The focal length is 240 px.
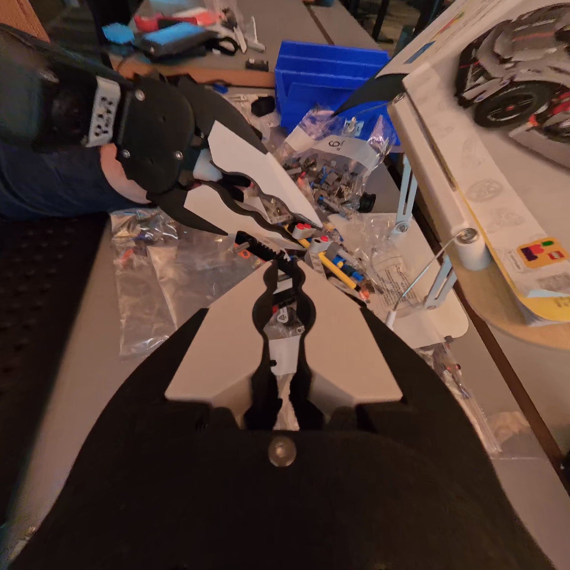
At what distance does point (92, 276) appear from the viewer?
308 millimetres

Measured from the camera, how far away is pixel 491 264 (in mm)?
160

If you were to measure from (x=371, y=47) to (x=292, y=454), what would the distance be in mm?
1127

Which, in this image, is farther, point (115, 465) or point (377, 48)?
point (377, 48)

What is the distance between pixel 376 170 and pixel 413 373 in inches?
20.21

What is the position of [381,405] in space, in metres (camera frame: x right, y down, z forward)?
(0.025, 0.031, 0.062)

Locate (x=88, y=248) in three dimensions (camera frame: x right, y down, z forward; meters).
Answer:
(-0.260, -0.049, 0.315)

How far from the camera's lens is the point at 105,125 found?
6.13 inches

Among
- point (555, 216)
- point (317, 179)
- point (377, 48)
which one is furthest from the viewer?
point (377, 48)

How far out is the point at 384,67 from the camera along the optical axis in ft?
1.196

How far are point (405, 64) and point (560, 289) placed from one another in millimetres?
338

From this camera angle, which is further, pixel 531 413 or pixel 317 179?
pixel 317 179

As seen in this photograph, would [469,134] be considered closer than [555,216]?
No

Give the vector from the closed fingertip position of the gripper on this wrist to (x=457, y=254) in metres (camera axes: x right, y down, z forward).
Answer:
(0.126, -0.008, 0.023)

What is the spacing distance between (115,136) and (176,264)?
17.2cm

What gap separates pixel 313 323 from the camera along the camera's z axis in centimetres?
8.8

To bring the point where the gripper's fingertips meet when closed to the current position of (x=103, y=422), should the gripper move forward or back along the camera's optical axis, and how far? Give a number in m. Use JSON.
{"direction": "back", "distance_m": 0.095}

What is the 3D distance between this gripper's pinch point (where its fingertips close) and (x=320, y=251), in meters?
0.031

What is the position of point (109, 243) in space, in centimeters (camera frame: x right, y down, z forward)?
(-24.6, -5.8, 33.5)

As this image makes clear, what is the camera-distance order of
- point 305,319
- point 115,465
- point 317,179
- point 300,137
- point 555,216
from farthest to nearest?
1. point 300,137
2. point 317,179
3. point 555,216
4. point 305,319
5. point 115,465

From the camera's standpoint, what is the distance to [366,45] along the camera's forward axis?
2.574ft

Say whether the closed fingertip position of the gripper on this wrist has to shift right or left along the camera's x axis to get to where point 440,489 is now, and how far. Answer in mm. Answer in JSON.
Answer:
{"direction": "right", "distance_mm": 28}

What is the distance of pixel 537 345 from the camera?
13.6cm

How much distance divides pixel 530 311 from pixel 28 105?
25.1cm

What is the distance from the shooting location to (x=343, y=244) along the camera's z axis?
13.75 inches

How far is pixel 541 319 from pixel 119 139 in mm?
283

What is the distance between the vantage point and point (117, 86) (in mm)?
151
